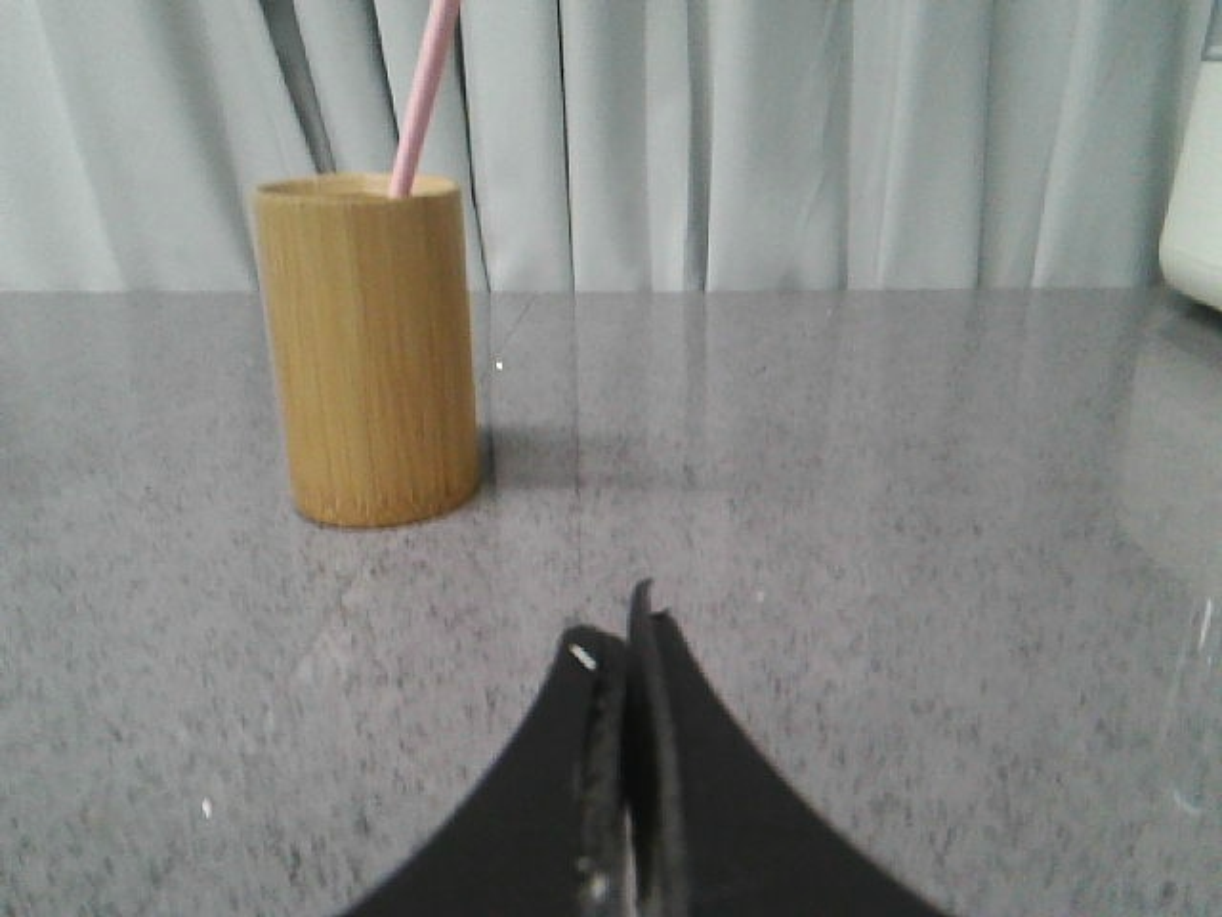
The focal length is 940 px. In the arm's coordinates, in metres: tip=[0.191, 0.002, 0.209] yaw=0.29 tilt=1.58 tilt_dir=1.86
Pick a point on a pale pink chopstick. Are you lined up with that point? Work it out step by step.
Pale pink chopstick: pixel (417, 128)
Going straight down, the gripper lands: below the picture
Gap right in the picture: about -0.067 m
Gap up in the picture: about 0.252 m
Picture right, in the arm's axes = (cos(yaw), sin(yaw)) = (cos(0.29), sin(0.29)) = (0.958, 0.286)
Picture up, in the arm's axes = (-sin(yaw), cos(yaw)) = (-0.286, 0.958)
Move = gap right * picture right + gap up * picture up = -0.067 * (0.958, 0.286) + 0.252 * (-0.286, 0.958) = (-0.136, 0.222) m
New position = tip + move = (0.191, 0.002) + (-0.136, 0.222) = (0.055, 0.224) m
Length of the move = sqrt((-0.136)^2 + 0.222^2) = 0.260 m
Lined up (within 0.02 m)? 0.260 >= 0.02, so no
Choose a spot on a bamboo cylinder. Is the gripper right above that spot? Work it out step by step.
Bamboo cylinder: pixel (363, 268)
Going straight down, the gripper lands: below the picture
Gap right in the picture: about -0.093 m
Gap up in the picture: about 0.246 m
Picture right, in the arm's axes = (cos(yaw), sin(yaw)) = (cos(0.29), sin(0.29)) = (0.958, 0.286)
Picture up, in the arm's axes = (-sin(yaw), cos(yaw)) = (-0.286, 0.958)
Move = gap right * picture right + gap up * picture up = -0.093 * (0.958, 0.286) + 0.246 * (-0.286, 0.958) = (-0.159, 0.209) m
New position = tip + move = (0.191, 0.002) + (-0.159, 0.209) = (0.032, 0.211) m
Length of the move = sqrt((-0.159)^2 + 0.209^2) = 0.263 m
Lined up (within 0.02 m)? 0.263 >= 0.02, so no
